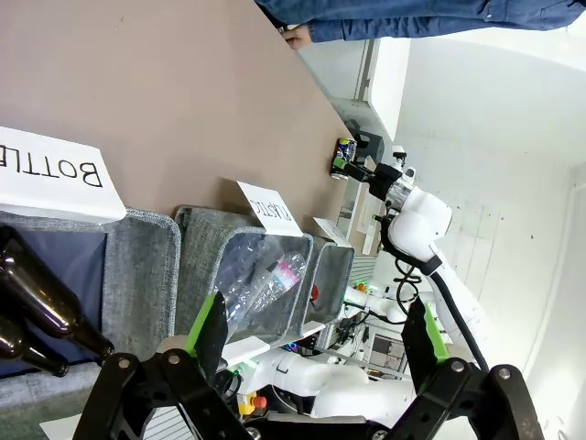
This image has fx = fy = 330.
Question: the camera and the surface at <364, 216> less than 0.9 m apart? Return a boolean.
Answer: False

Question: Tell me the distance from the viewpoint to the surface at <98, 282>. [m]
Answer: 0.34 m

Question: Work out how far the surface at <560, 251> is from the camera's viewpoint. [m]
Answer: 2.77 m

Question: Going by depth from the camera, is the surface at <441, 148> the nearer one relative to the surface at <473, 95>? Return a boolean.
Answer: False

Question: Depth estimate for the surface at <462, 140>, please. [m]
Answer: 3.32 m

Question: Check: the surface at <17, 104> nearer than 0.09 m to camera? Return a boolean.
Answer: False

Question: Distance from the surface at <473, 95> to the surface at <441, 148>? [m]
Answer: 0.95 m

